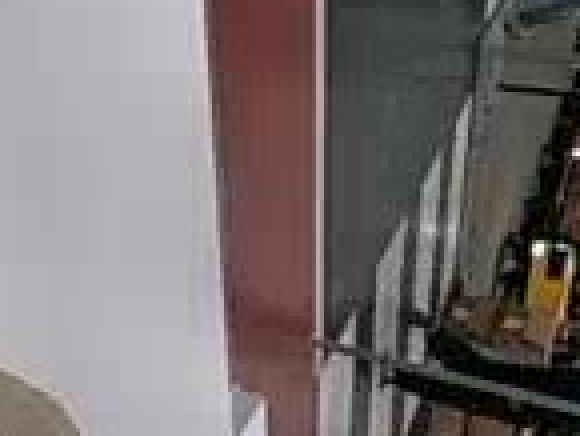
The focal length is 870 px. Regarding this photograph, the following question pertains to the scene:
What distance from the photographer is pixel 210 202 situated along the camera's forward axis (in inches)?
22.81

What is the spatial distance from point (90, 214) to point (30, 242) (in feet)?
0.166

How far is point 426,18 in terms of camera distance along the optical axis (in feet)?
15.965

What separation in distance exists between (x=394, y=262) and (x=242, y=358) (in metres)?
2.114

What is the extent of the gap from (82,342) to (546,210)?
9.684 meters

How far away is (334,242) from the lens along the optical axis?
13.066 feet

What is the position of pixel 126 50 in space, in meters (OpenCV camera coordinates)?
(-0.086, -0.087, 0.444)

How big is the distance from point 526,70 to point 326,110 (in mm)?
5103

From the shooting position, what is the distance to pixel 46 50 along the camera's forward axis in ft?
1.243

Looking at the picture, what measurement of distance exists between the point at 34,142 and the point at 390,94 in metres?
4.128

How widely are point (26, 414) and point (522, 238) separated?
9400 millimetres

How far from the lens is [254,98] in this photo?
2863 millimetres

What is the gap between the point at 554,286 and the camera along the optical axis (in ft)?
29.040

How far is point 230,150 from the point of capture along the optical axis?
2768 millimetres

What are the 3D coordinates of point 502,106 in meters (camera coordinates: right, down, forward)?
(1.709, -0.930, 7.629)

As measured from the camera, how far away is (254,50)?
2.785 meters

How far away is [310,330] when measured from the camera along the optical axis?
12.851ft

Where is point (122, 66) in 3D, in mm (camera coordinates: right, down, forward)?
(-88, -79, 444)
